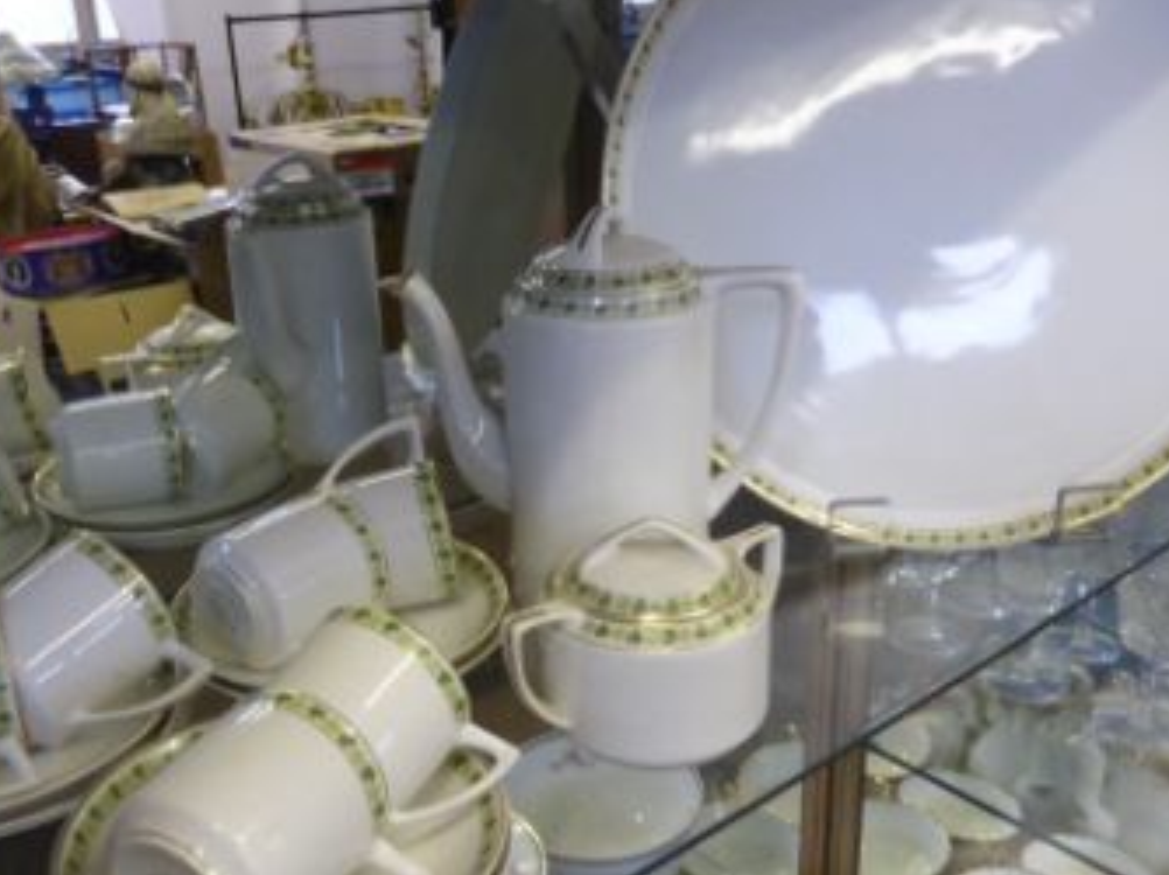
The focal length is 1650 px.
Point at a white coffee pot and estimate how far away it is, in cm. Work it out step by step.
Pixel: (596, 390)
Opposite edges: (481, 495), (792, 271)
Apparent size = √((792 - 481)² + (495 - 271)²) = 383 px
Real size ≈ 14.9 cm
Depth = focal length × real size / apparent size = 1650 × 14.9 / 383 = 64.2 cm
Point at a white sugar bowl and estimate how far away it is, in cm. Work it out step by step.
Pixel: (652, 645)
Opposite edges: (523, 698), (778, 586)
Apparent size = √((778 - 523)² + (698 - 586)²) = 279 px
Real size ≈ 10.2 cm
Depth = focal length × real size / apparent size = 1650 × 10.2 / 279 = 60.3 cm
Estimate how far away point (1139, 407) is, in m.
0.697
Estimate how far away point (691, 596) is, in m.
0.600
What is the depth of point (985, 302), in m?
0.723
